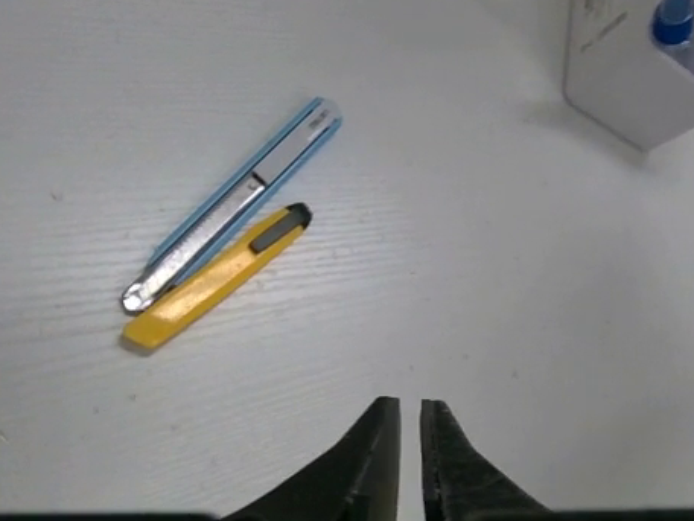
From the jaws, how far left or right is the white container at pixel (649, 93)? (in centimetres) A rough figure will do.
right 15 cm

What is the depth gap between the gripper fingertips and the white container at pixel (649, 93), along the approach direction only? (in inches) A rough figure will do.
12 in

